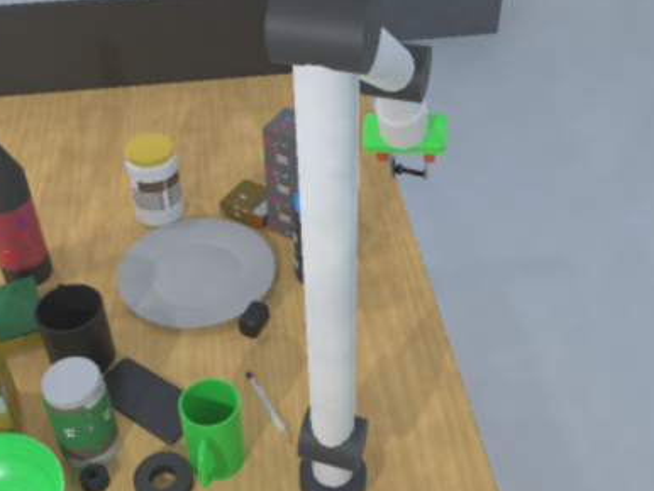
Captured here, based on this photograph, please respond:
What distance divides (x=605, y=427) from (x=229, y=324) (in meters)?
1.212

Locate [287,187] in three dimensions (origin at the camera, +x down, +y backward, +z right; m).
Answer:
(-0.089, -1.251, -0.061)

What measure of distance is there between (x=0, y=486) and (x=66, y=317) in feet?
0.820

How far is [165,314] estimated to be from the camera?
1181 mm

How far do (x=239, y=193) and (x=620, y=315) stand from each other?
4.456 feet

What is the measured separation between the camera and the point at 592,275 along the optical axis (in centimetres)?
242.1

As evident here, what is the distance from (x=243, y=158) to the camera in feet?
4.870

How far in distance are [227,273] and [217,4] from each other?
607 mm

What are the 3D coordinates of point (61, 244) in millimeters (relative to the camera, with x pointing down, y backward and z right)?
(-1, -1309, -429)

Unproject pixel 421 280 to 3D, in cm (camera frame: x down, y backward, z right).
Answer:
(5.2, -125.3, 14.0)

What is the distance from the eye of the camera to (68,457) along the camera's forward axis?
3.247 ft

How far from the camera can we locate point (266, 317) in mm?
1168

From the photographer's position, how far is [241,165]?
146.9 cm

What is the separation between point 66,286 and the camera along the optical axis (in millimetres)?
1100

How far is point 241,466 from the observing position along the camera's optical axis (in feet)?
3.299

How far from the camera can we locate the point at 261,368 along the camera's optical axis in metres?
1.123
